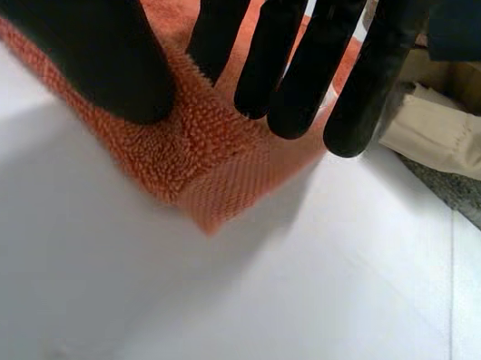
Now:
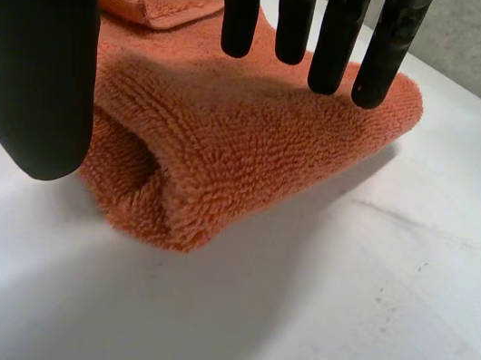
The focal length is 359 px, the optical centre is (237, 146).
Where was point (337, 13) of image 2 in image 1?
moved
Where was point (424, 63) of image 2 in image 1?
out of view
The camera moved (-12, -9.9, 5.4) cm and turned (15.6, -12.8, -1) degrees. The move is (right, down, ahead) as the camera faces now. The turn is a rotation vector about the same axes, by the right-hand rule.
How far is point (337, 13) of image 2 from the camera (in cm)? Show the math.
In image 1: it moved, so can't triangulate
Depth by eye ≈ 12.3 cm
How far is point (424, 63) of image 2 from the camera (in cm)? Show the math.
In image 1: out of view, so can't triangulate
Depth by eye ≈ 60.7 cm
